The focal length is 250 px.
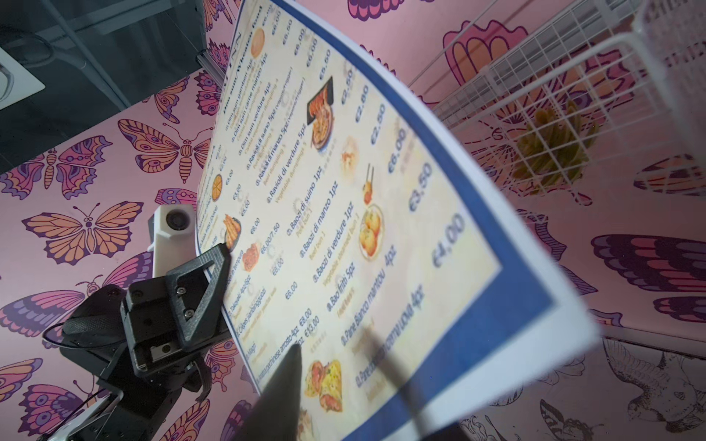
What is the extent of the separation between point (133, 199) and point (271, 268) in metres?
0.741

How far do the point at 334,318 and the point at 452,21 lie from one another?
33.8 centimetres

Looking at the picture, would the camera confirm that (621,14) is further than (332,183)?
Yes

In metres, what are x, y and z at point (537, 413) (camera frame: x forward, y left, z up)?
(0.359, -0.277, -0.267)

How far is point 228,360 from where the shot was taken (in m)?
0.703

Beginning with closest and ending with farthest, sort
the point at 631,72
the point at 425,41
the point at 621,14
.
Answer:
the point at 621,14 → the point at 631,72 → the point at 425,41

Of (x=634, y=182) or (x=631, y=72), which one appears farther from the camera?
(x=634, y=182)

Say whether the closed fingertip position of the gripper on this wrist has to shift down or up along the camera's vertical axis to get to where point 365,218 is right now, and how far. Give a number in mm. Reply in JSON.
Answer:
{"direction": "up", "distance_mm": 50}

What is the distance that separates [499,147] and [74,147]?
3.162 ft

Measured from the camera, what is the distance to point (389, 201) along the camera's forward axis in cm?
8.6

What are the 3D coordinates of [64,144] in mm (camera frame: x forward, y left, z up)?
(631, 720, 170)

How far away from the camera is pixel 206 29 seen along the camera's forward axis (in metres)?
0.678

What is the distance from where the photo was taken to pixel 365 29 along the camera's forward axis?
1.215 feet

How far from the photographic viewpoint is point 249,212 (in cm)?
17.8

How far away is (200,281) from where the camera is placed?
22.2cm

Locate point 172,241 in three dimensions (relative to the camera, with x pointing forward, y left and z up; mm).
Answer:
(255, 179, -25)

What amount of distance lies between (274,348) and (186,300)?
0.107m

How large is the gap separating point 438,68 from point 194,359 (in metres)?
0.424

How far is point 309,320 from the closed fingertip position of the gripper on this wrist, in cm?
4.0

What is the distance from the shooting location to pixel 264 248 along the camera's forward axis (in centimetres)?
16.3

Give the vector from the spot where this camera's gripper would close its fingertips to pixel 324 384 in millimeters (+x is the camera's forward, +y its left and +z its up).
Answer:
(24, 11, -25)

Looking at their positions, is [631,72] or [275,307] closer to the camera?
[275,307]

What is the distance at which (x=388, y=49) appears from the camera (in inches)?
14.40

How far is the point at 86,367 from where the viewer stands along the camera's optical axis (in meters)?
0.253

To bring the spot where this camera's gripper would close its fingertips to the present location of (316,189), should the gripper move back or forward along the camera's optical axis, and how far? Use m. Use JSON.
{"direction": "forward", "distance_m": 0.030}

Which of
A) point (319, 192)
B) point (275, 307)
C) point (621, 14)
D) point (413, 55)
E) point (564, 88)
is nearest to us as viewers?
point (319, 192)

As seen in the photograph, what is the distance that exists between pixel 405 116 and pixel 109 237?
0.851 metres
